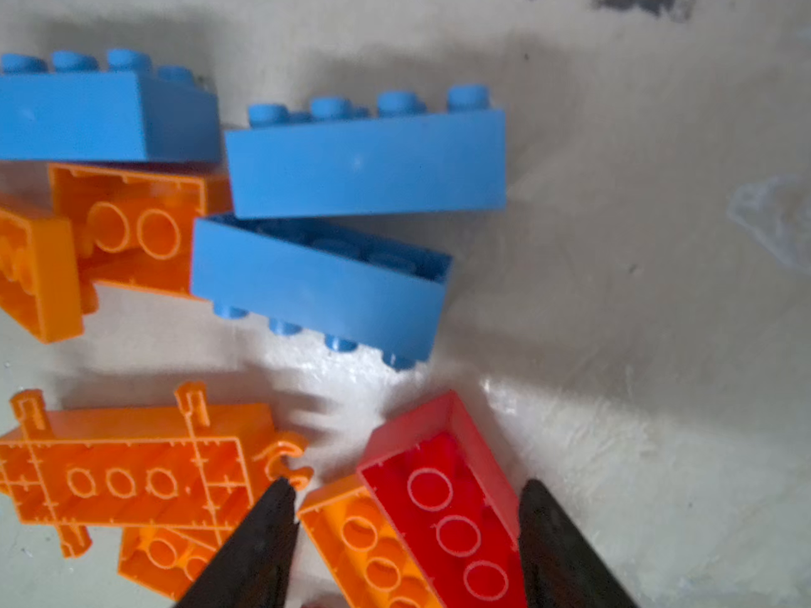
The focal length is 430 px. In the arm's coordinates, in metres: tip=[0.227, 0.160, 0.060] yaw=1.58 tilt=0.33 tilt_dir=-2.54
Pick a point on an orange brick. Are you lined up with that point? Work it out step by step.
Orange brick: at (379, 560)
Going straight down, the gripper lands at: (420, 447)
Error right in the image ~ -0.015 m
Error up in the image ~ -0.048 m
Image right, in the arm's axes = (cos(yaw), sin(yaw)) = (cos(1.58), sin(1.58)) = (-0.009, 1.000)
Image up, in the arm's axes = (-sin(yaw), cos(yaw)) = (-1.000, -0.009)
Move = error right * image right + error up * image up = -0.015 * (-0.009, 1.000) + (-0.048) * (-1.000, -0.009) = (0.048, -0.015) m
Target = tip + move = (0.227, 0.160) + (0.048, -0.015) = (0.275, 0.145) m
Distance to move = sqrt(0.048**2 + (-0.015)**2) = 0.050 m
Lined up (within 0.02 m)? 0.050 >= 0.02, so no
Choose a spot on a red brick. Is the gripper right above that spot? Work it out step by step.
Red brick: at (454, 527)
Going straight down, the gripper lands at: (420, 447)
Error right in the image ~ 0.010 m
Error up in the image ~ -0.025 m
Image right, in the arm's axes = (cos(yaw), sin(yaw)) = (cos(1.58), sin(1.58)) = (-0.009, 1.000)
Image up, in the arm's axes = (-sin(yaw), cos(yaw)) = (-1.000, -0.009)
Move = error right * image right + error up * image up = 0.010 * (-0.009, 1.000) + (-0.025) * (-1.000, -0.009) = (0.025, 0.010) m
Target = tip + move = (0.227, 0.160) + (0.025, 0.010) = (0.252, 0.170) m
Distance to move = sqrt(0.025**2 + 0.010**2) = 0.027 m
Lined up (within 0.02 m)? 0.027 >= 0.02, so no
